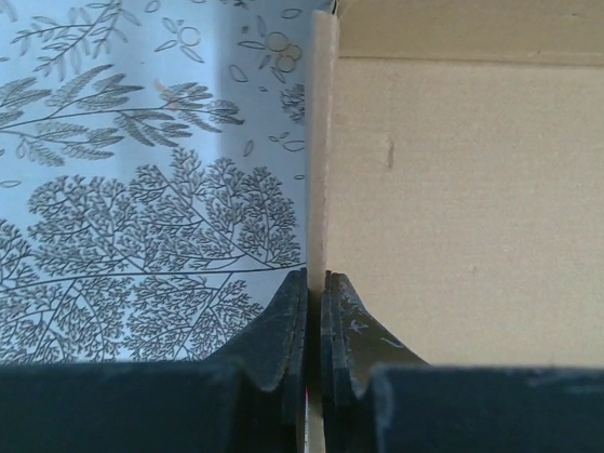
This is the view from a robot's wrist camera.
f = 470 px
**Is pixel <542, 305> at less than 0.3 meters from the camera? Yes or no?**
Yes

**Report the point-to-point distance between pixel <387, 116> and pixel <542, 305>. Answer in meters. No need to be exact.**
0.11

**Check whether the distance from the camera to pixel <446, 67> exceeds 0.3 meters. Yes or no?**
No

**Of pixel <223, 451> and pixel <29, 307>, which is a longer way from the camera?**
pixel <29, 307>

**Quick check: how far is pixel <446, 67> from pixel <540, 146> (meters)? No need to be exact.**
0.05

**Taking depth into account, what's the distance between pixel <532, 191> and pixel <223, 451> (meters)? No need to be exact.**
0.19

